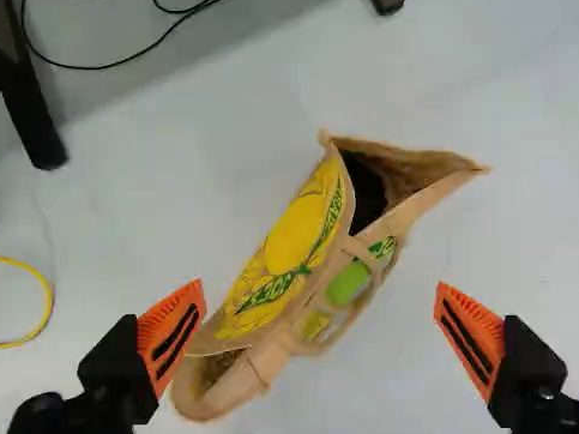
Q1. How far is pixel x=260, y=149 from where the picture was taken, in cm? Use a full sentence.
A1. The range from the camera to pixel x=260, y=149 is 68.5 cm.

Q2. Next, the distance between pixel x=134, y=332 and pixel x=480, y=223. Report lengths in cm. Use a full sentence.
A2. Going straight from pixel x=134, y=332 to pixel x=480, y=223 covers 69.6 cm.

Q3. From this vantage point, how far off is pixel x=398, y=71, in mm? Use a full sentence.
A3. The z-distance from the camera to pixel x=398, y=71 is 669 mm.

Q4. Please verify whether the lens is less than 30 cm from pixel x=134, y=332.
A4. Yes.

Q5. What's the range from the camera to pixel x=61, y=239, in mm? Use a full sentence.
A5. Along the camera's viewing axis, pixel x=61, y=239 is 713 mm out.

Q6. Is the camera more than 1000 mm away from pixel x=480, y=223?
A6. No.

